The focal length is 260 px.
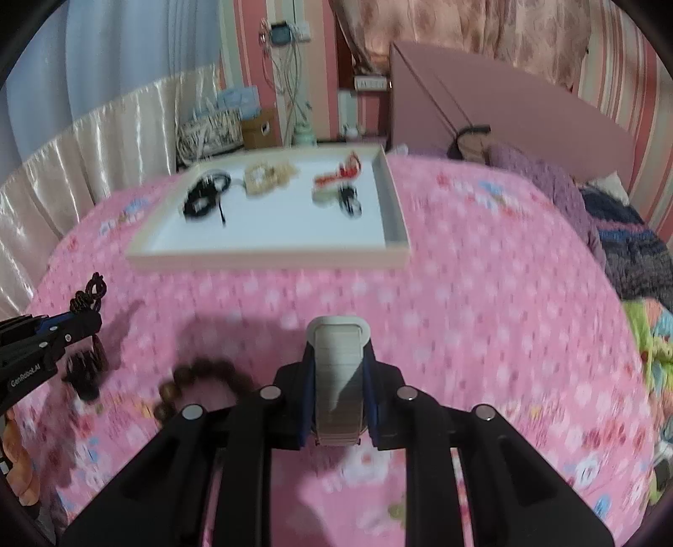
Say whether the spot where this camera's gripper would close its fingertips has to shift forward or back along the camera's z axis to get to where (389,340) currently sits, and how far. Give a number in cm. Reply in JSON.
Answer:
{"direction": "forward", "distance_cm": 7.5}

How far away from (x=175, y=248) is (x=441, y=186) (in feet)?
1.222

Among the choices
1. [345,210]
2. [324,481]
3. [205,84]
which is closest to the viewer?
[324,481]

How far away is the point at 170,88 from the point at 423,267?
0.850m

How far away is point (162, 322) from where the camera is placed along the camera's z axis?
0.718 feet

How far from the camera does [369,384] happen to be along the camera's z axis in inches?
3.27

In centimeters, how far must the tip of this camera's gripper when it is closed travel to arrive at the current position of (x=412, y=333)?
9.9

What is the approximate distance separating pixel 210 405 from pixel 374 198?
0.987 feet

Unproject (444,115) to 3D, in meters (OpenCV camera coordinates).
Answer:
(0.476, -0.710, 0.914)

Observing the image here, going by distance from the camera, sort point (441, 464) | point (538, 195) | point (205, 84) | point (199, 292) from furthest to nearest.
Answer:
point (205, 84) → point (538, 195) → point (199, 292) → point (441, 464)

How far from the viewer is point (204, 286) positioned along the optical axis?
24.8 cm

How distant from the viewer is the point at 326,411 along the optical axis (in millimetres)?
96

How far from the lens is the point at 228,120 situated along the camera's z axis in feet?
2.428

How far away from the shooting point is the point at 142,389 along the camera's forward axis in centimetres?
17.0

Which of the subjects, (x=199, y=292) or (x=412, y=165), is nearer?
(x=199, y=292)

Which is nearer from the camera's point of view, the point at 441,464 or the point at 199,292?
the point at 441,464

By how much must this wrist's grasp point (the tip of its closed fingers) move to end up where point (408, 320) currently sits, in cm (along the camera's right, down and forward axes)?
(6.0, 0.1, 8.5)

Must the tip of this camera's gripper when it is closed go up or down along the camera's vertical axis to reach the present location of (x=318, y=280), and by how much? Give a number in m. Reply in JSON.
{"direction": "up", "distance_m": 0.033}

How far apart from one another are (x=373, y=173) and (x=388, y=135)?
85.0 cm

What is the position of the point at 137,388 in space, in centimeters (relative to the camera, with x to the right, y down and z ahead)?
(-18.5, 10.4, 17.1)

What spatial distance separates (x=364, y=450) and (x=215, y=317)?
17.3cm

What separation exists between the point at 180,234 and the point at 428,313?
12.73 inches

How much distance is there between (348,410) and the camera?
0.096 meters

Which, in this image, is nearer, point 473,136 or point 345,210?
point 345,210

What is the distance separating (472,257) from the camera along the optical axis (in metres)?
0.249

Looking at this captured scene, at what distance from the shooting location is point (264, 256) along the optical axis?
0.238 metres

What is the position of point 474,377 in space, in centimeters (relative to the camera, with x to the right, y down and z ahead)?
(10.9, 8.0, 17.4)
